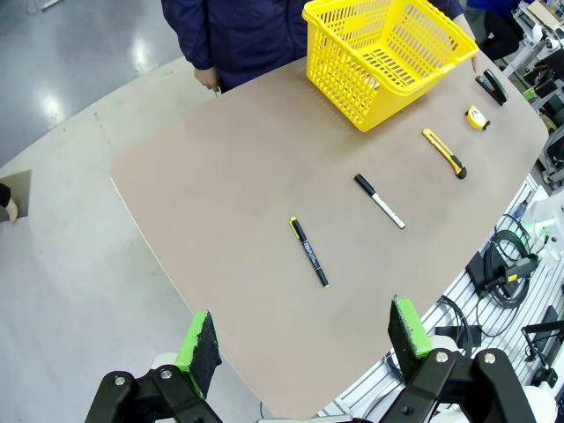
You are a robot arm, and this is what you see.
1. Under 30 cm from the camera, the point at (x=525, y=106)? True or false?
False
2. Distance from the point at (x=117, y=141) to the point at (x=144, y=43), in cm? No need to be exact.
81 cm
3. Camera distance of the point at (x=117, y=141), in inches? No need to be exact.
60 in
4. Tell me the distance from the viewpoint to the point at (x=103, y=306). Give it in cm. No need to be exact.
125 cm
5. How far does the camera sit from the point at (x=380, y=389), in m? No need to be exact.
0.61 m
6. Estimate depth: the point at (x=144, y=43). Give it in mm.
1796 mm
